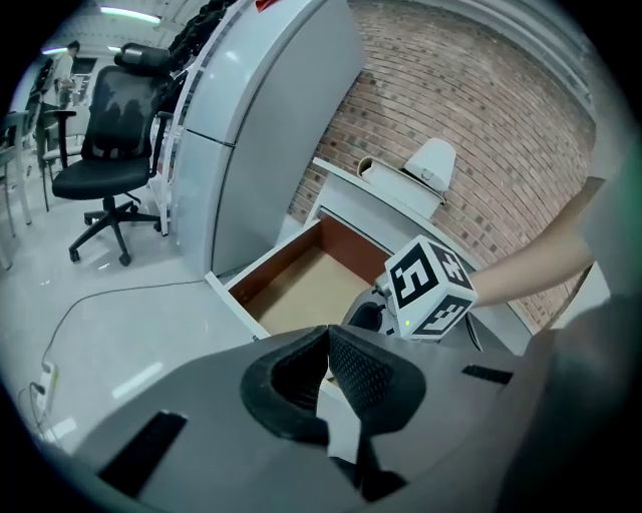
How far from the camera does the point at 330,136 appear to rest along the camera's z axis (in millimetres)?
789

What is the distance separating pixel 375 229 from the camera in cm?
32.3

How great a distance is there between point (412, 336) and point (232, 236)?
800 millimetres

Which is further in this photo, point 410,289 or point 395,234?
point 395,234

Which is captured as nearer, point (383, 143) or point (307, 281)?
point (307, 281)

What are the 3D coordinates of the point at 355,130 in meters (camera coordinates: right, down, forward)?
(0.190, -0.721, 0.725)

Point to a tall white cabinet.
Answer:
(261, 130)

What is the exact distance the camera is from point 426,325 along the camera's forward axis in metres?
0.114

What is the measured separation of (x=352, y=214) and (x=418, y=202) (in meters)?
0.145

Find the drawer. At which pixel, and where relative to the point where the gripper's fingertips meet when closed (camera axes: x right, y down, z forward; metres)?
[302,286], offset (-0.059, 0.025, 0.264)

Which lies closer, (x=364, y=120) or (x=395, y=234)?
(x=395, y=234)

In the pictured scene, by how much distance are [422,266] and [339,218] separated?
263mm

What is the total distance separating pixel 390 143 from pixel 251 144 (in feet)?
2.291

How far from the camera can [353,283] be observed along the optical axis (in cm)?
42.3

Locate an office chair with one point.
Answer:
[111, 130]

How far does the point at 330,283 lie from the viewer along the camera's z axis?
0.403m

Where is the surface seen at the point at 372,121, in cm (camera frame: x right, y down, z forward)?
(28.2, -75.5, 67.1)

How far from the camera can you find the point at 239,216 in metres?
0.657

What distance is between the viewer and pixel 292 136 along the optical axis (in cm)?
59.6

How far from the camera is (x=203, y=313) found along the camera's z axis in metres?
0.575
